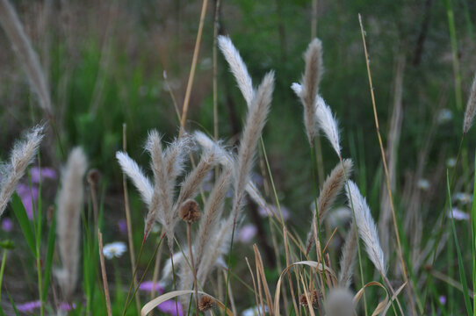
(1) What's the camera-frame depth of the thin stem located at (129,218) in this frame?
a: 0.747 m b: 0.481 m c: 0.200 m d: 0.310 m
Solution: a
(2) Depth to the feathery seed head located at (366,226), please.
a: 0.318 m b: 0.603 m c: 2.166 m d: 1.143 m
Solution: b
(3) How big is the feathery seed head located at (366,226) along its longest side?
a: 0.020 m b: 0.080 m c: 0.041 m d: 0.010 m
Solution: b
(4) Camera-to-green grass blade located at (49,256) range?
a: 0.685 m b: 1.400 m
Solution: a
